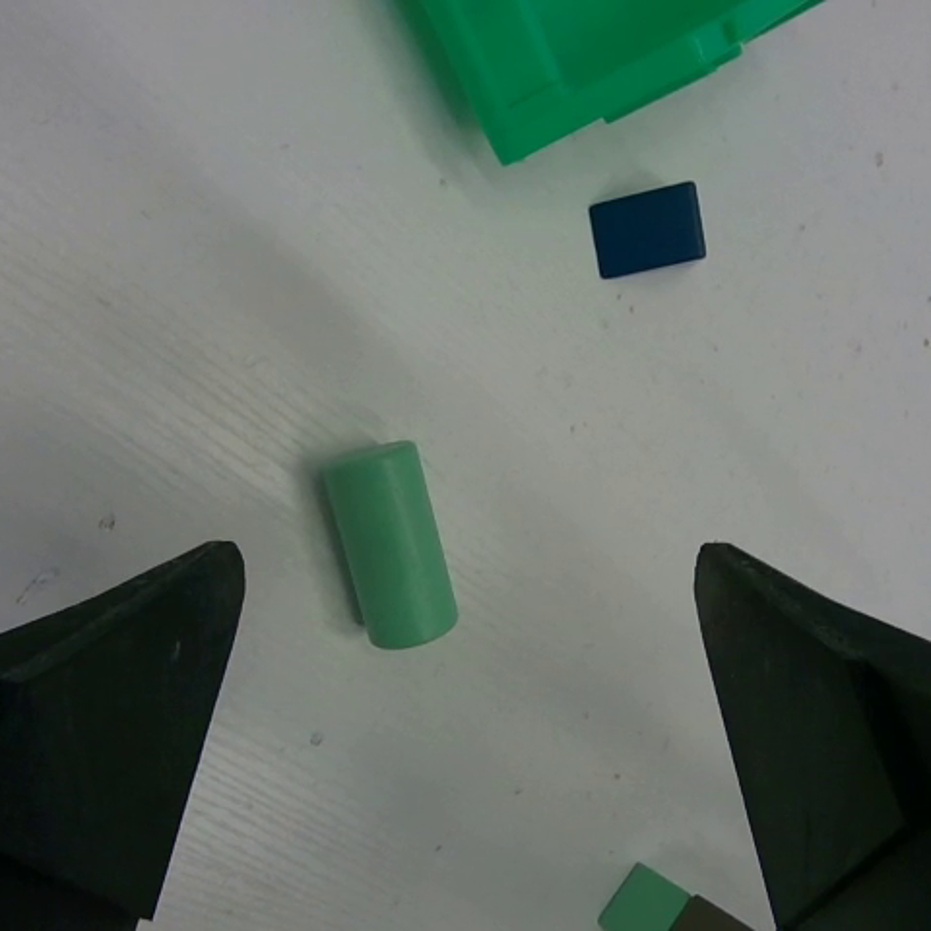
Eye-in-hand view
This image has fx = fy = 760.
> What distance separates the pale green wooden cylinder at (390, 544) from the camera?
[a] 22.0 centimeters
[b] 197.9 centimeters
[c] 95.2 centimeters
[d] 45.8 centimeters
a
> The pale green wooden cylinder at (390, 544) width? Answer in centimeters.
3.0 centimeters
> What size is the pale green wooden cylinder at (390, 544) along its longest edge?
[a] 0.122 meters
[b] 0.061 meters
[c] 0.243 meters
b
